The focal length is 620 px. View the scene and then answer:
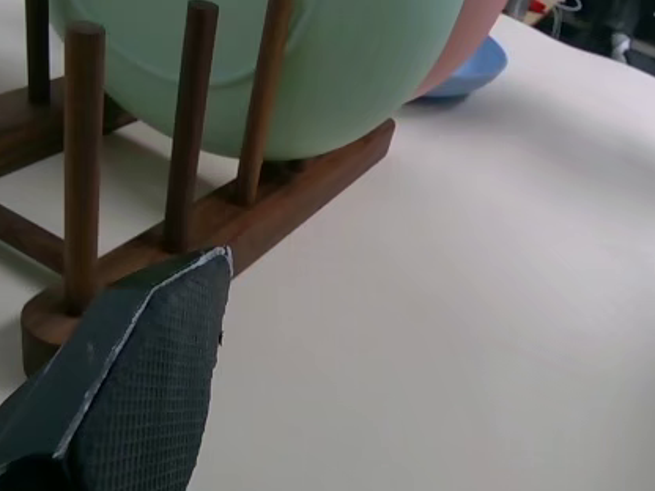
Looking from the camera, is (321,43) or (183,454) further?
(321,43)

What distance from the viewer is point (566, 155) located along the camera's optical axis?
0.401m

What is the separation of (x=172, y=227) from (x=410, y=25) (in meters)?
0.093

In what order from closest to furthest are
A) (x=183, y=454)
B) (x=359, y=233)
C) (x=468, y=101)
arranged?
(x=183, y=454) < (x=359, y=233) < (x=468, y=101)

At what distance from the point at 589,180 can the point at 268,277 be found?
238 mm

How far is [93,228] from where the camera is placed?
0.511ft

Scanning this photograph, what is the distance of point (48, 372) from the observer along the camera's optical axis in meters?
0.066

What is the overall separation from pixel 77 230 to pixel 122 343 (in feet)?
0.307

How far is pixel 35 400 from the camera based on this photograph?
0.063m

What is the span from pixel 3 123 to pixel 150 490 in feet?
0.674

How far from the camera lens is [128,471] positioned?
0.225 ft

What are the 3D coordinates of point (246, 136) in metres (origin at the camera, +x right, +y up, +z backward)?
(-0.026, 0.036, -0.203)

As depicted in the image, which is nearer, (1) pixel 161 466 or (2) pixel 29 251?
(1) pixel 161 466

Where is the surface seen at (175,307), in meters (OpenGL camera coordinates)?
(-0.019, -0.008, -0.082)

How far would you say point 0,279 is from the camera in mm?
205

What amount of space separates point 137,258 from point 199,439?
0.108 m

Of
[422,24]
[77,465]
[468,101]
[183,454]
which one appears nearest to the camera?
[77,465]

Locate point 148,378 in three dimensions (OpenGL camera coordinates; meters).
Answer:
(-0.020, -0.015, -0.074)

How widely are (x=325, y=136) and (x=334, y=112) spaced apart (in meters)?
0.013

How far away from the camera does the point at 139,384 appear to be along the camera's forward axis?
0.072 meters

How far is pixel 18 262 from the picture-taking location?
0.695ft

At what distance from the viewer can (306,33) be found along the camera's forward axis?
185 millimetres

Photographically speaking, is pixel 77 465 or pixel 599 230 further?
pixel 599 230
